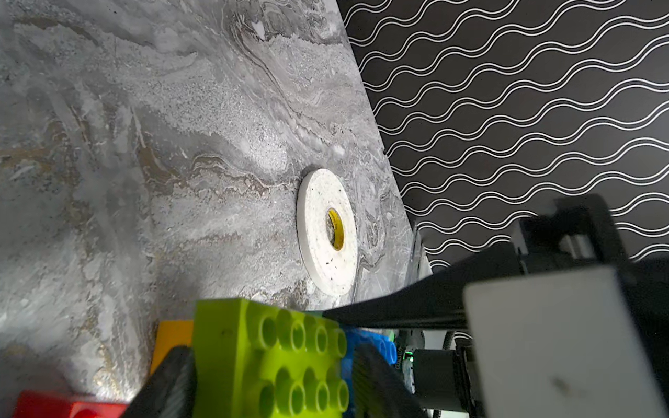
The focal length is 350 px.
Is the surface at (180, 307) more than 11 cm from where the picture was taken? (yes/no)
yes
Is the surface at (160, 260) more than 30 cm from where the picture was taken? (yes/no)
no
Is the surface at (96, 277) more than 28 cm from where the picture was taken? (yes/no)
no
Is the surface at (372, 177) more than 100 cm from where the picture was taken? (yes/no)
no
